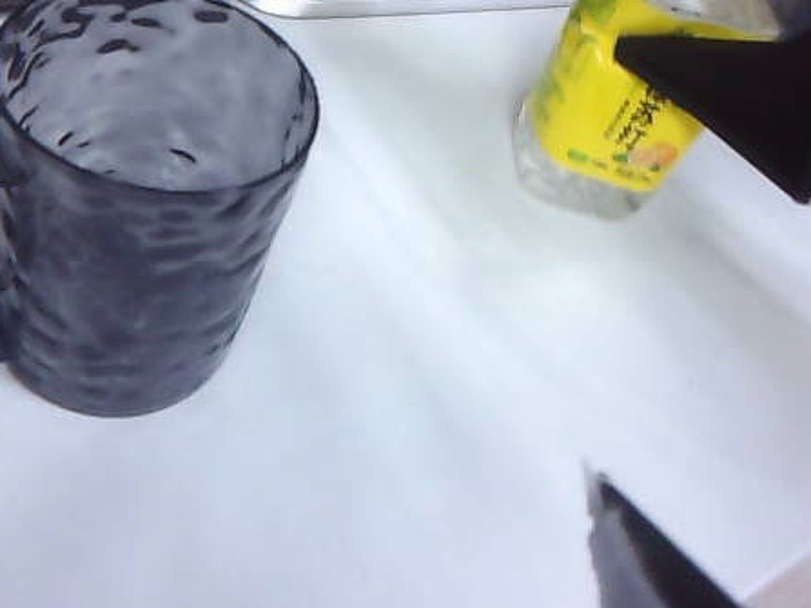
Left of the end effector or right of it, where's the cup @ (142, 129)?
left

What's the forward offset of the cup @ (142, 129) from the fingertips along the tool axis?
approximately 122 millimetres

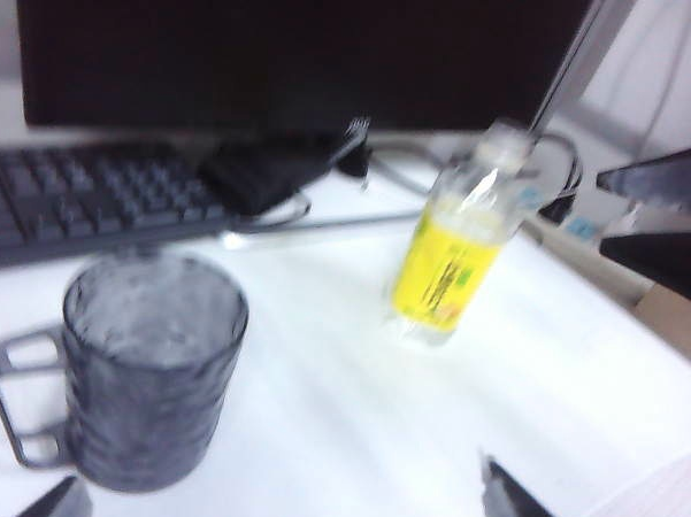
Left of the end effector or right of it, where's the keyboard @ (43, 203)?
left

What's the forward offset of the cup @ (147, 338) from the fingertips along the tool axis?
approximately 125 millimetres

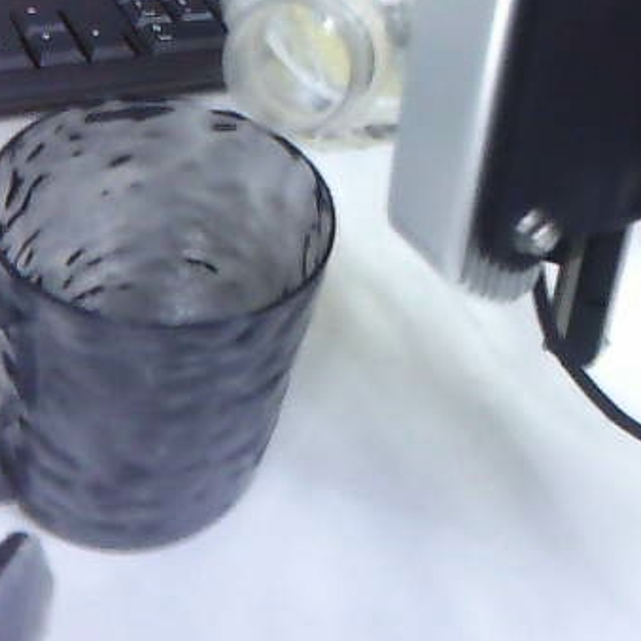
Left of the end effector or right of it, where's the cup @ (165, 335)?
left

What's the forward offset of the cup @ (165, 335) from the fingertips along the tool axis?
approximately 63 millimetres

